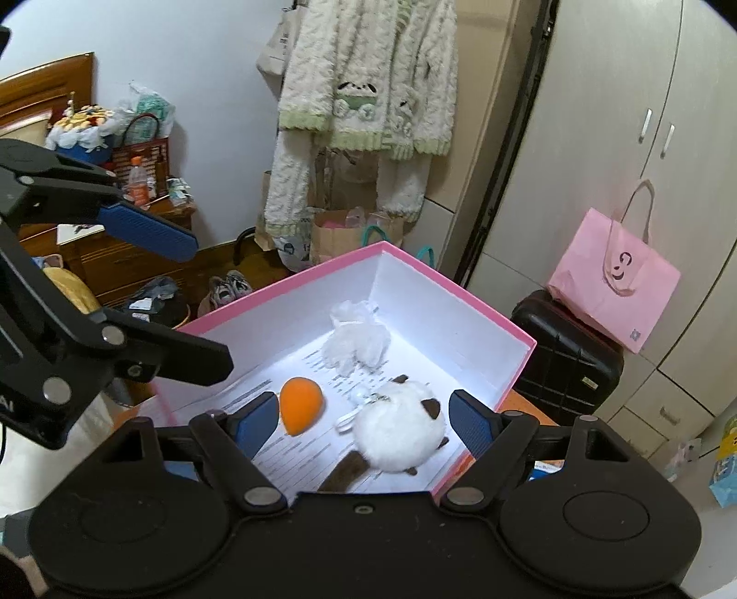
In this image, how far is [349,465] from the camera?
26.7 centimetres

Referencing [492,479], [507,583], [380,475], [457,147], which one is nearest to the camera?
[507,583]

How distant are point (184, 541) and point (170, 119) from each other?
1.316 metres

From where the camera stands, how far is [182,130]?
3.435ft

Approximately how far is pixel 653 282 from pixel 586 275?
7.66 inches

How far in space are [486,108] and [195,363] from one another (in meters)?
1.160

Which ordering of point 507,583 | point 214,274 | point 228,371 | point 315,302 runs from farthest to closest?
1. point 214,274
2. point 315,302
3. point 228,371
4. point 507,583

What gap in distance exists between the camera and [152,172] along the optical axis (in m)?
0.871

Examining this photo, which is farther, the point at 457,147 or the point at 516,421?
the point at 457,147

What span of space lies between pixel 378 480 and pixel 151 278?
104.0cm

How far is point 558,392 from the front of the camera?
2.621 feet

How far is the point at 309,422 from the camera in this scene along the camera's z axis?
1.009ft

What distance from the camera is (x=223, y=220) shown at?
1446 millimetres

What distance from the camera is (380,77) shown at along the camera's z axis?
74.3cm

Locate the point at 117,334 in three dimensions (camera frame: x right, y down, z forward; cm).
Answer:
(-6.9, 0.4, 7.9)

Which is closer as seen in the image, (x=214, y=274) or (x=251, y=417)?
(x=251, y=417)

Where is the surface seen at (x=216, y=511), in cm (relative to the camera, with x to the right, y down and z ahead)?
(-2.5, 3.3, 4.9)

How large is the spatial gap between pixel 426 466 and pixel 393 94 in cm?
92.8

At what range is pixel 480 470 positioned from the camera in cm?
6.9

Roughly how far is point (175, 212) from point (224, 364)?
3.285 ft

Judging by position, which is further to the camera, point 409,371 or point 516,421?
point 409,371

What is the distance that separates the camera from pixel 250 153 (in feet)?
4.340

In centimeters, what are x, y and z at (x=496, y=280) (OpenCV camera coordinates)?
(43.0, -13.0, 105.1)
